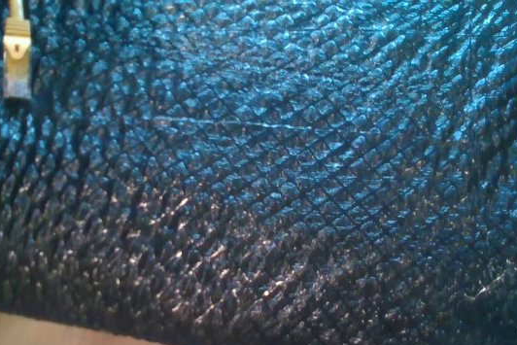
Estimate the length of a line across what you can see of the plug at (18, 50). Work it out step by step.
Real size ≈ 1.2 cm
Opposite edges: (3, 50), (30, 50)
Apparent size = 30 − 3 = 27 px
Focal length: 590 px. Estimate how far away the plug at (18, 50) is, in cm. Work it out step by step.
Distance from the camera = focal length × real size / apparent size = 590 × 1.2 / 27 = 26.2 cm
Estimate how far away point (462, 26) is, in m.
0.321
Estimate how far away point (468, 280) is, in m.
0.254
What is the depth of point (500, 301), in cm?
25.3
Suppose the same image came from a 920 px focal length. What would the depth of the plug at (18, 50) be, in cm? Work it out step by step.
Distance from the camera = focal length × real size / apparent size = 920 × 1.2 / 27 = 40.9 cm
